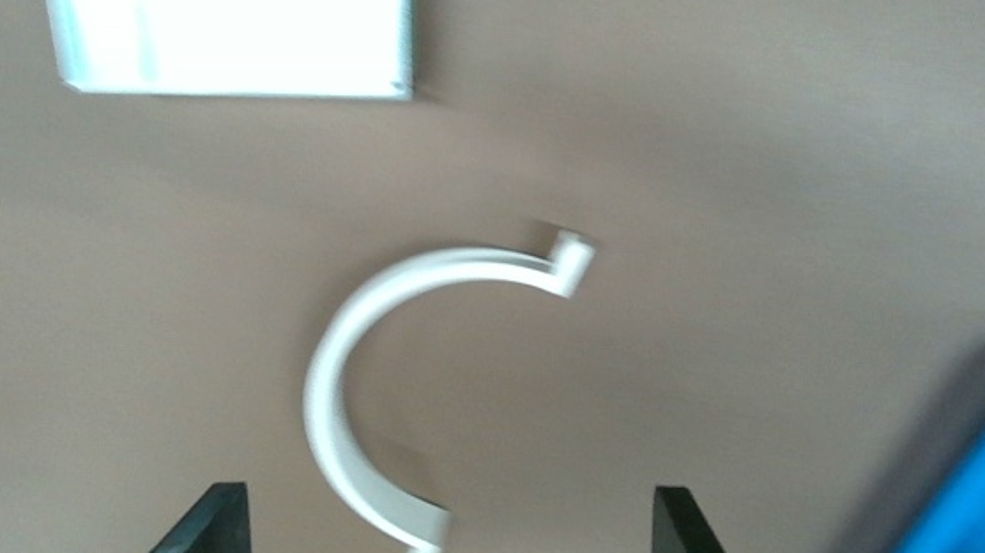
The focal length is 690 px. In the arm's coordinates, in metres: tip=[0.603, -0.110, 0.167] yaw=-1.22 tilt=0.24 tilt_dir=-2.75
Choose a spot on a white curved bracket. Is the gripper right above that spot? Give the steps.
White curved bracket: at (400, 513)
Where the gripper would land: (468, 278)
Gap right in the image: about -0.039 m
Gap up in the image: about -0.126 m
Image right, in the arm's axes = (cos(yaw), sin(yaw)) = (cos(-1.22), sin(-1.22)) = (0.344, -0.939)
Image up, in the arm's axes = (-sin(yaw), cos(yaw)) = (0.939, 0.344)
Move = gap right * image right + gap up * image up = -0.039 * (0.344, -0.939) + (-0.126) * (0.939, 0.344) = (-0.132, -0.007) m
New position = tip + move = (0.603, -0.110) + (-0.132, -0.007) = (0.471, -0.117) m
Length of the move = sqrt((-0.132)^2 + (-0.007)^2) = 0.132 m
Lined up (within 0.02 m)? 0.132 >= 0.02, so no
